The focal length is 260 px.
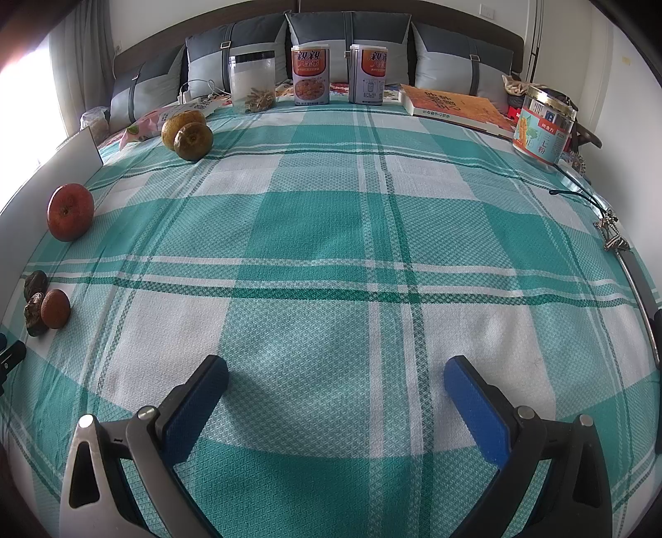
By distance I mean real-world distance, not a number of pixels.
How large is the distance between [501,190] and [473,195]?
4.8cm

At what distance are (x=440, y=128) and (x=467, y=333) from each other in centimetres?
33.2

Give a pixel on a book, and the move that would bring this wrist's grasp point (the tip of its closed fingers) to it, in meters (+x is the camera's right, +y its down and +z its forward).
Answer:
(455, 108), offset (0.213, -0.349, 0.205)

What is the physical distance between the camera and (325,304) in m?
0.129

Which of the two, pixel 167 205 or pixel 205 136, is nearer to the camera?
pixel 167 205

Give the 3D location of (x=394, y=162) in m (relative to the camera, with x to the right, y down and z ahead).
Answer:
(0.058, -0.119, 0.223)

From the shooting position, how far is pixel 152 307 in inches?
4.94

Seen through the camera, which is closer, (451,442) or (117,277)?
(451,442)

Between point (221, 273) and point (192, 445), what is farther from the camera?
point (221, 273)

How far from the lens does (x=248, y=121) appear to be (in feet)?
1.044

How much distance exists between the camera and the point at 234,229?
0.163 metres

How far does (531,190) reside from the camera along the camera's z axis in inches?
8.39

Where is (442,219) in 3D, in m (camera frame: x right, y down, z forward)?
(0.080, -0.048, 0.172)

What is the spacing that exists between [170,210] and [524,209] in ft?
1.064

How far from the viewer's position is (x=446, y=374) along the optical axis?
0.102m

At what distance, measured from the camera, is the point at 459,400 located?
87mm

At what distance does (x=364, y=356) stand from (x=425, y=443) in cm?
4.9

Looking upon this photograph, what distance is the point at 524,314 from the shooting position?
4.82 inches

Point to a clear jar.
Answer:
(253,83)
